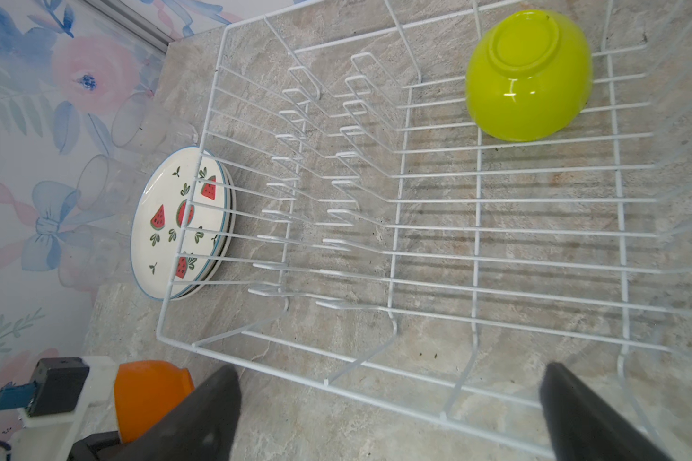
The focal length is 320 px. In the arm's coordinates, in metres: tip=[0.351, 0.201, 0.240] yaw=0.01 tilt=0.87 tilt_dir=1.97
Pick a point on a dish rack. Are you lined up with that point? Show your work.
Dish rack: at (609, 247)
Where the gripper would land if lowered vertically: (488, 336)
Offset right in the picture ≈ 0.107 m
Offset up in the picture ≈ 0.067 m
Picture right, in the arm's axes = (cos(yaw), sin(yaw)) = (cos(0.01), sin(0.01)) = (1.000, 0.010)
Picture up, in the arm's axes = (-sin(yaw), cos(yaw)) = (-0.010, 1.000)
Move = offset right * picture right + offset up * picture up = 0.107 * (1.000, 0.010) + 0.067 * (-0.010, 1.000) = (0.106, 0.068) m
Target = tip + move = (0.351, 0.201) + (0.106, 0.068) = (0.457, 0.269) m
Distance to move = sqrt(0.106^2 + 0.068^2) = 0.126 m
Lined up (within 0.02 m)? 0.126 >= 0.02, so no
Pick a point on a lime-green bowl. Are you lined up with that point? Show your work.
Lime-green bowl: at (530, 64)
Where the gripper would land if lowered vertically: (488, 336)
Offset right in the picture ≈ 0.063 m
Offset up in the picture ≈ 0.190 m
Picture right, in the arm's axes = (cos(yaw), sin(yaw)) = (cos(0.01), sin(0.01)) = (1.000, 0.010)
Picture up, in the arm's axes = (-sin(yaw), cos(yaw)) = (-0.010, 1.000)
Move = offset right * picture right + offset up * picture up = 0.063 * (1.000, 0.010) + 0.190 * (-0.010, 1.000) = (0.061, 0.191) m
Target = tip + move = (0.351, 0.201) + (0.061, 0.191) = (0.412, 0.392) m
Distance to move = sqrt(0.061^2 + 0.191^2) = 0.201 m
Lined up (within 0.02 m)? 0.201 >= 0.02, so no
